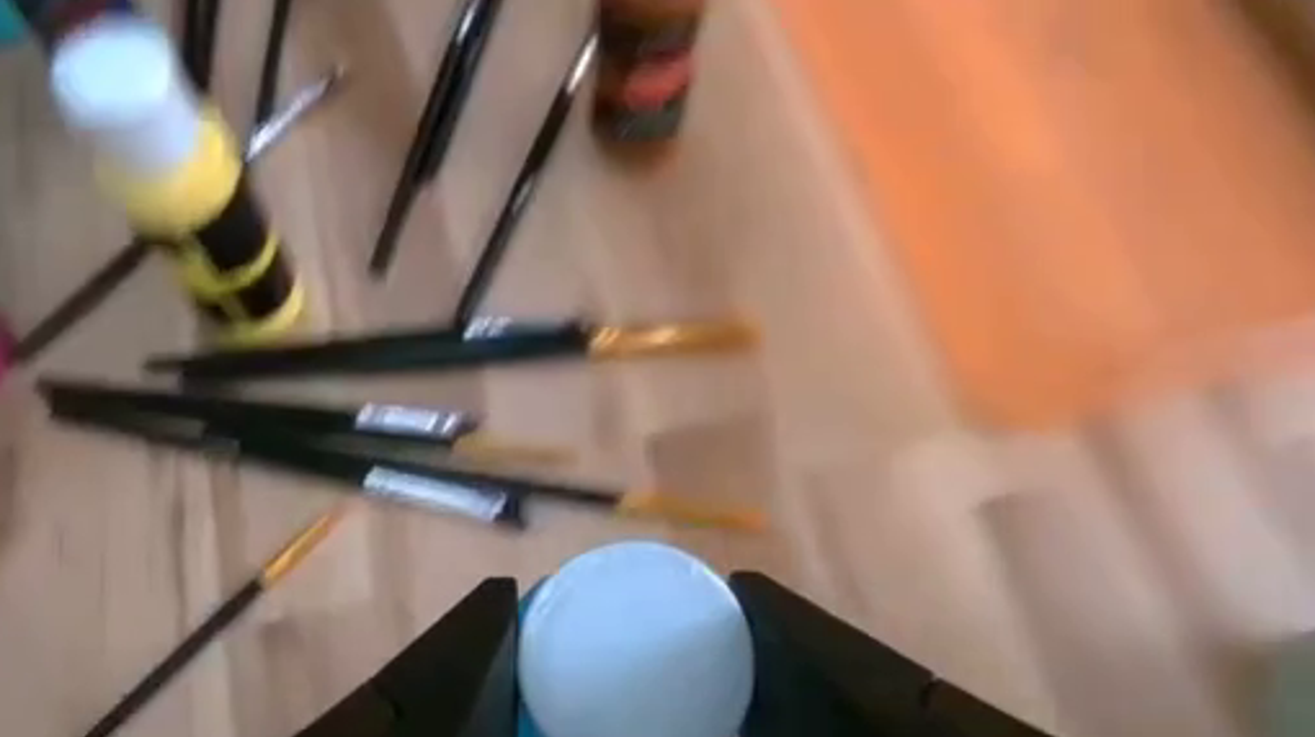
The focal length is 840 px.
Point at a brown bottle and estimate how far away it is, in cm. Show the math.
Location: (656, 57)
Edges: (598, 75), (688, 79)
Apparent size = √((688 - 598)² + (79 - 75)²) = 90 px
Actual size ≈ 2.9 cm
Distance = focal length × actual size / apparent size = 840 × 2.9 / 90 = 27.1 cm
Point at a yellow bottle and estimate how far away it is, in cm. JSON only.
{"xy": [158, 135], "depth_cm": 19.2}
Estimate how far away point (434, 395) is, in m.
0.265
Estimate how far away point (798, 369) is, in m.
0.269
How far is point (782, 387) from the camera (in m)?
0.267
